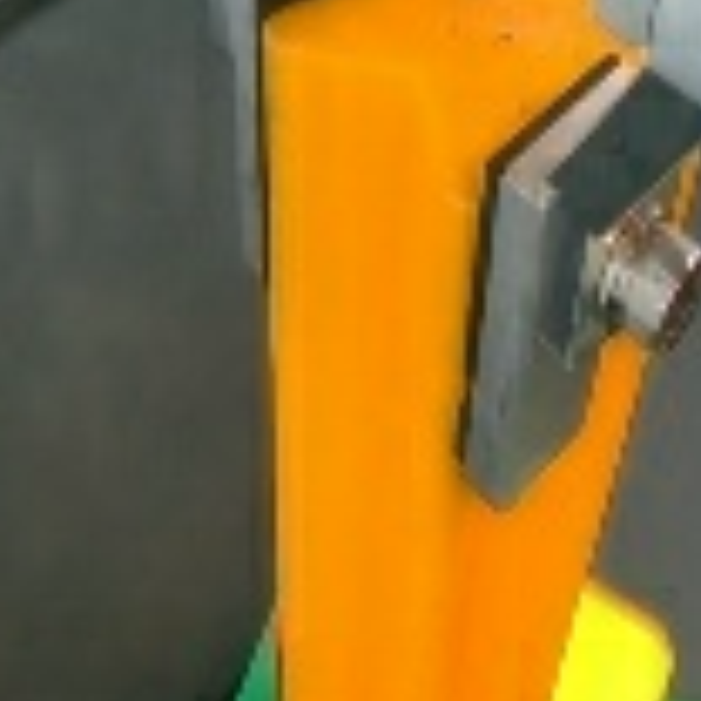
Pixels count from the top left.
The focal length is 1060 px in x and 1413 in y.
I'd like to know the distance between point (57, 461) and point (43, 43). (Unit: cm) A rough figure will do. Say it as you would aloud.
=> twelve centimetres
Checking: how far is point (326, 3) from my camera right now? (Unit: cm) A rough figure will do. Say it as you would aloud.
=> fourteen centimetres
From where this photo was taken, how far away is point (43, 124)? (Unit: cm) A rough figure will do. Say it as you would aloud.
=> forty-one centimetres
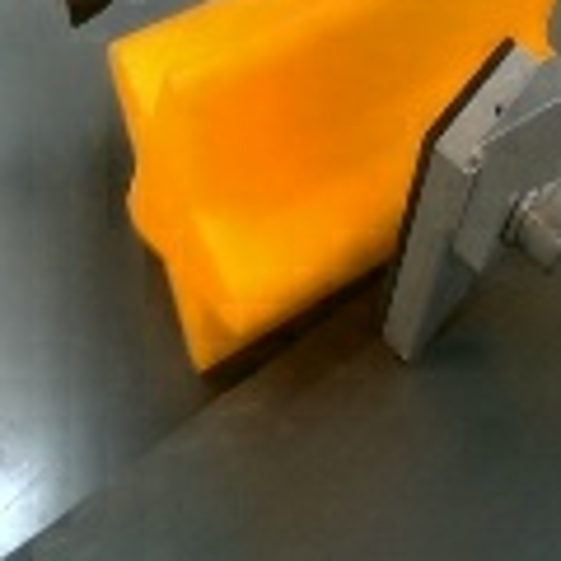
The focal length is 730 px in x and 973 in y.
I'd like to know the distance between point (451, 310) and point (39, 95). (Unit: cm) A rough figure will do. Say it as you would aloud.
=> eleven centimetres
Checking: how far is point (194, 516) from my camera right now? (Unit: cm) A rough figure will do. Say it as you would aloud.
=> twelve centimetres
From where this photo was taken, how far away is point (105, 58)? (Unit: cm) A rough figure will do. Say it as you would aloud.
=> nineteen centimetres
